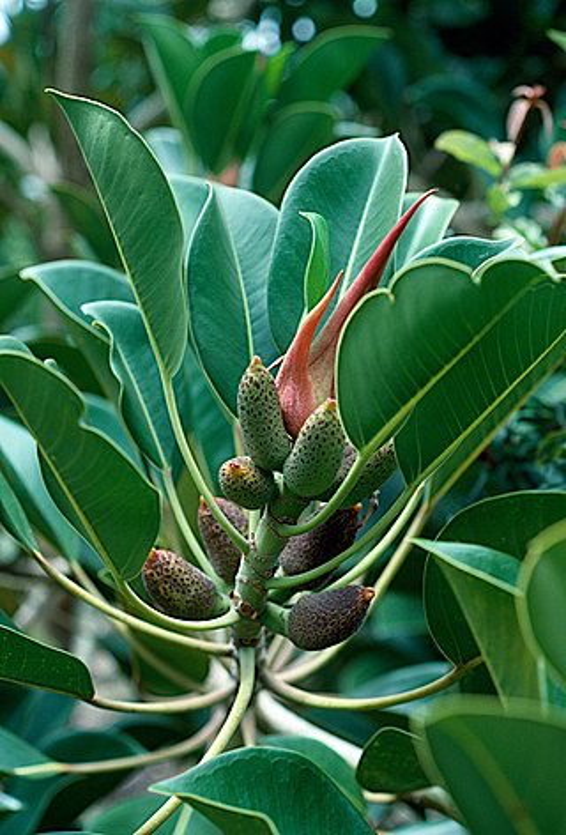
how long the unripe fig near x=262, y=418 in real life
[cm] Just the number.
3.0
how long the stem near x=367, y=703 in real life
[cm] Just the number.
6.4
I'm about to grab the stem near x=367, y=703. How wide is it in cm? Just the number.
0.3
